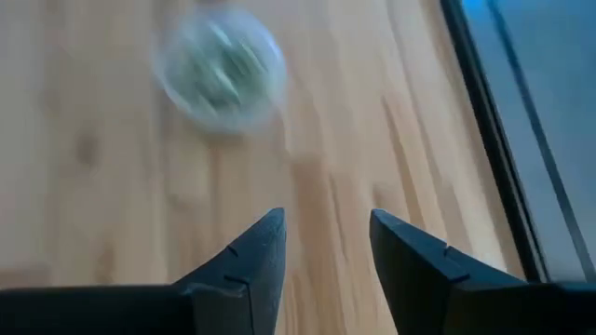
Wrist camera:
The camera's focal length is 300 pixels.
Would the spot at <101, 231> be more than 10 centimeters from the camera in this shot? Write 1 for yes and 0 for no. 1
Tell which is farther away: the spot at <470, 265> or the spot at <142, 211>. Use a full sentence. Of the spot at <470, 265> and the spot at <142, 211>, the more distant from the viewpoint is the spot at <142, 211>.
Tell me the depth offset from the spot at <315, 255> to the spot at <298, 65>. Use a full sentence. Measured from the camera, the spot at <298, 65> sits behind the spot at <315, 255> by 5.6 centimeters.
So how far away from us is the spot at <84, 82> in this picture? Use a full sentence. The distance from the camera to the spot at <84, 82> is 31.0 centimeters.
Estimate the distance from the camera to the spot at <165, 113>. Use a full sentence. The camera is separated from the spot at <165, 113> by 32.3 centimeters.
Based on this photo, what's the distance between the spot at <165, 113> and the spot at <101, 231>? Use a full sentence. The real-world distance between the spot at <165, 113> and the spot at <101, 231> is approximately 13.2 centimeters.
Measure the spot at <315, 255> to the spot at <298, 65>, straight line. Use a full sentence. The spot at <315, 255> and the spot at <298, 65> sit about 23.0 centimeters from each other.
